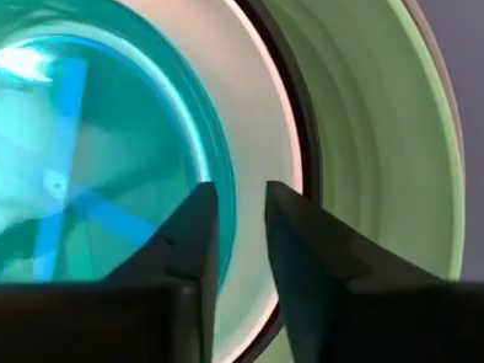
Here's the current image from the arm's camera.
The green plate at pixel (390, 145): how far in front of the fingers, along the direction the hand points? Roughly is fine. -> about 3 centimetres
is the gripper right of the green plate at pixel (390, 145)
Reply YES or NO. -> NO
